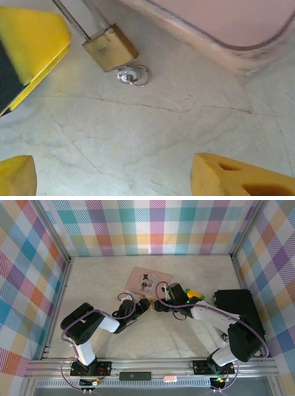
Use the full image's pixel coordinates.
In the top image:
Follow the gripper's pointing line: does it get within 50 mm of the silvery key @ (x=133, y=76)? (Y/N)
Y
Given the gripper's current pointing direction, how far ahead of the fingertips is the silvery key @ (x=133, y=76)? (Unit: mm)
109 mm
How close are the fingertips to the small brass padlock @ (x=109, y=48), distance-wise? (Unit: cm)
10.2 cm
